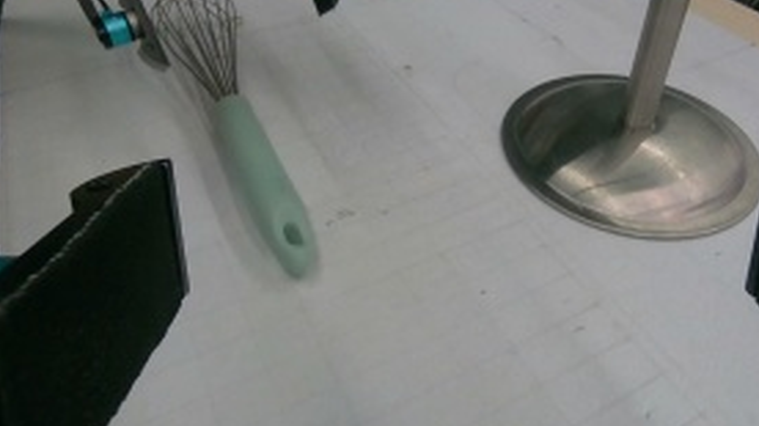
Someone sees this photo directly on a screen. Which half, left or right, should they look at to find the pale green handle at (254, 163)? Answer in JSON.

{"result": "left"}

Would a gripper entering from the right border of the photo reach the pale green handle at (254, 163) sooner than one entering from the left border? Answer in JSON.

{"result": "no"}

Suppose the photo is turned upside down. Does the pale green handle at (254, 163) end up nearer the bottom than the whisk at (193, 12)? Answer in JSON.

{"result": "no"}

